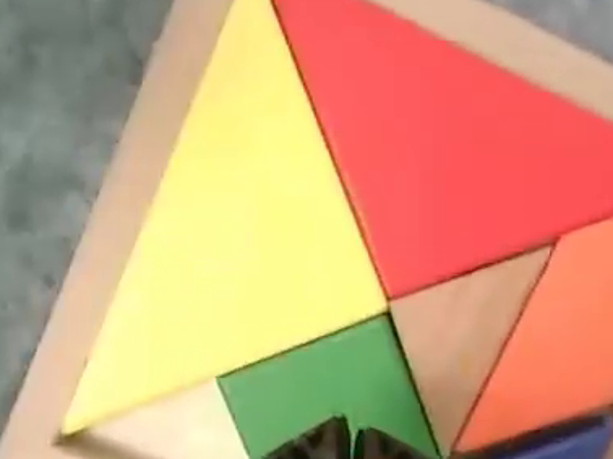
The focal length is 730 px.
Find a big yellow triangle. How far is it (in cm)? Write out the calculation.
Pixel: (248, 268)
Opposite edges: (156, 199), (380, 289)
Apparent size = √((380 − 156)² + (289 − 199)²) = 241 px
Physical size ≈ 4.7 cm
Distance = focal length × physical size / apparent size = 730 × 4.7 / 241 = 14.2 cm
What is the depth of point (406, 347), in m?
0.146
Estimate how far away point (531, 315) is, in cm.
14.7
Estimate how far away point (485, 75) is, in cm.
14.2
